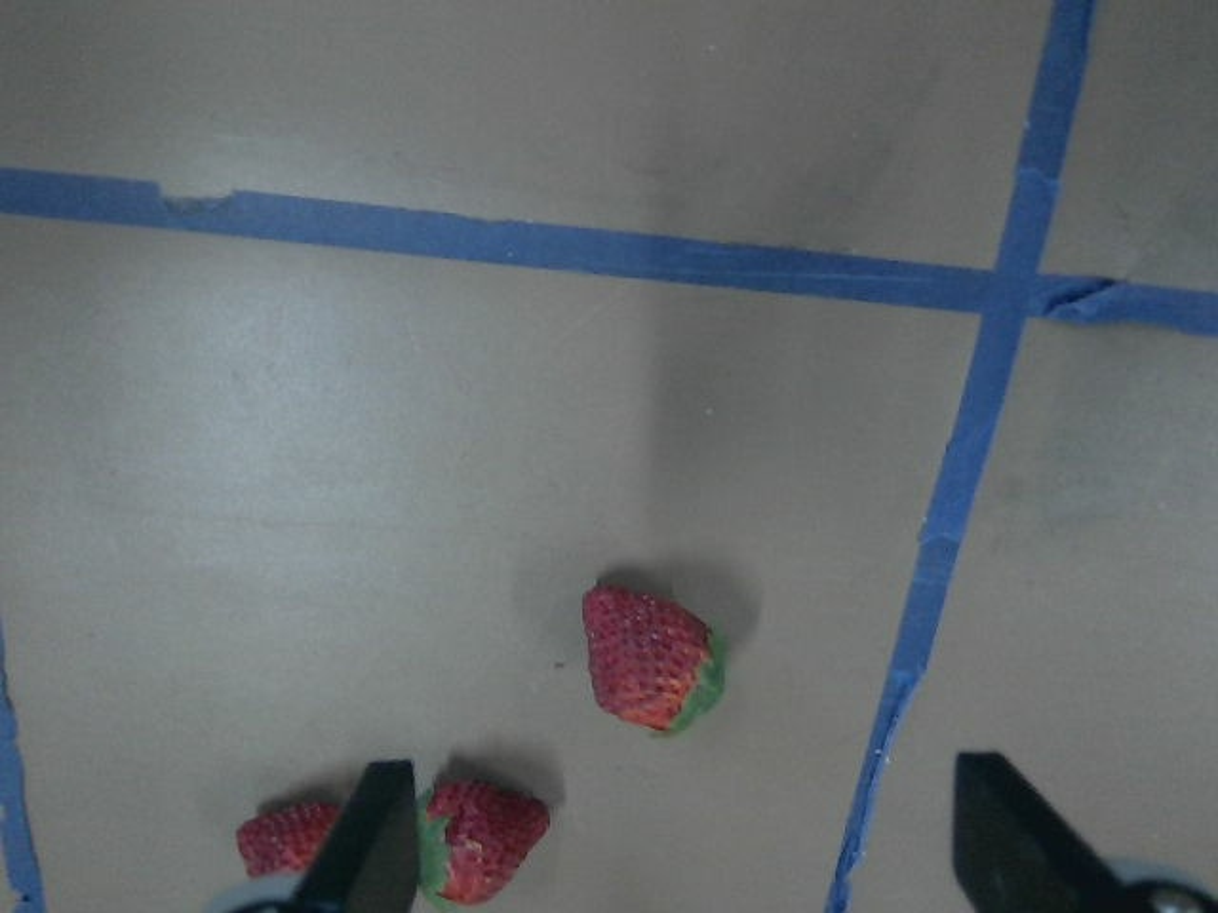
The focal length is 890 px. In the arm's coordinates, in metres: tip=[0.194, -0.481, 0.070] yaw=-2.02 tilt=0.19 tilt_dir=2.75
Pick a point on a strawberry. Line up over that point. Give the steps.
Strawberry: pixel (653, 655)
Spot straight below the gripper: (664, 651)
Offset right in the image ≈ -0.002 m
Offset up in the image ≈ -0.001 m
Image right, in the arm's axes = (cos(yaw), sin(yaw)) = (cos(-2.02), sin(-2.02)) = (-0.434, -0.901)
Image up, in the arm's axes = (-sin(yaw), cos(yaw)) = (0.901, -0.434)
Move = offset right * image right + offset up * image up = -0.002 * (-0.434, -0.901) + (-0.001) * (0.901, -0.434) = (0.000, 0.002) m
Target = tip + move = (0.194, -0.481) + (0.000, 0.002) = (0.194, -0.479) m
Distance to move = sqrt(0.000^2 + 0.002^2) = 0.002 m
Lined up before moving (within 0.02 m)? 0.002 < 0.02, so yes
